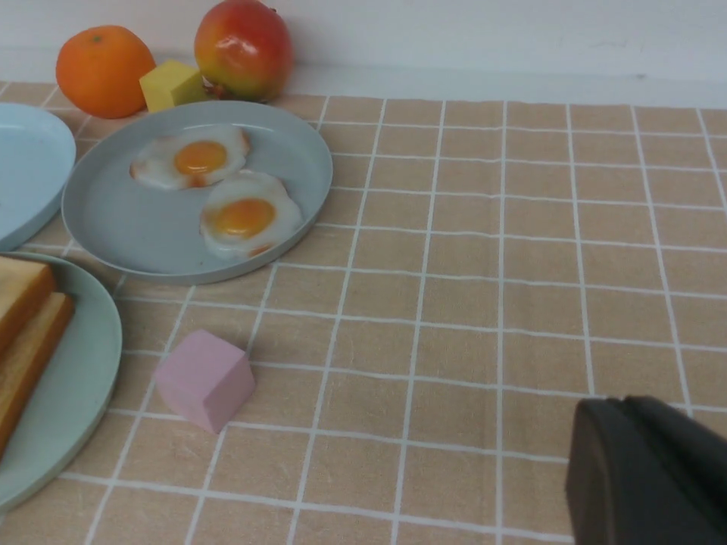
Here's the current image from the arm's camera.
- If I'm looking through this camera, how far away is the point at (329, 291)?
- About 42.5 cm from the camera.
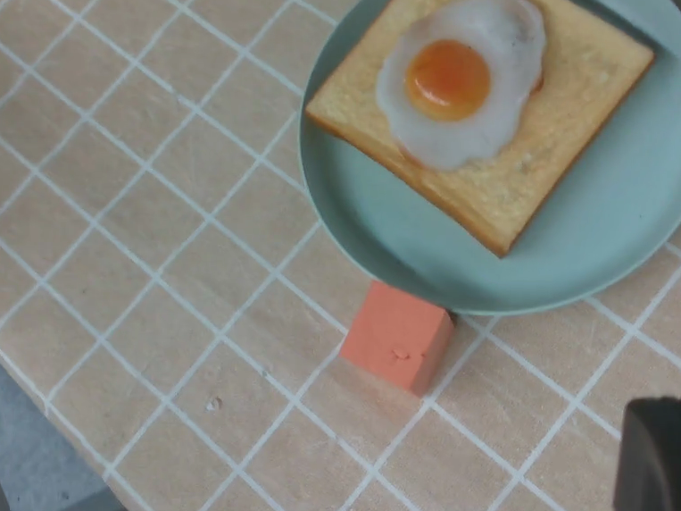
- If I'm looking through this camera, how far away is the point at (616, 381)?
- About 34.2 cm from the camera.
